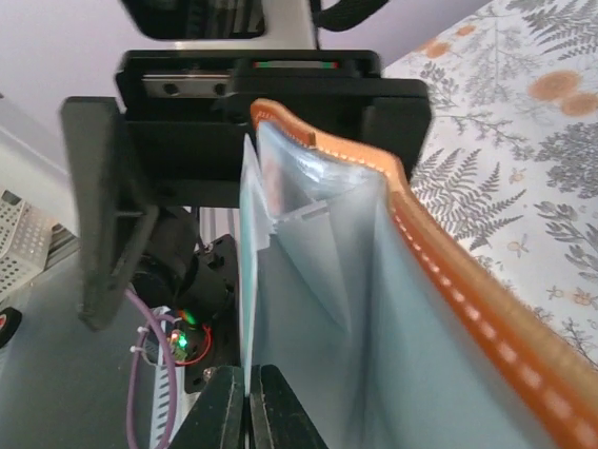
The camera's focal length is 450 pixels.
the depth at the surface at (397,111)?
I'd estimate 0.152 metres.
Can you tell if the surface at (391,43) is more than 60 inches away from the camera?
No
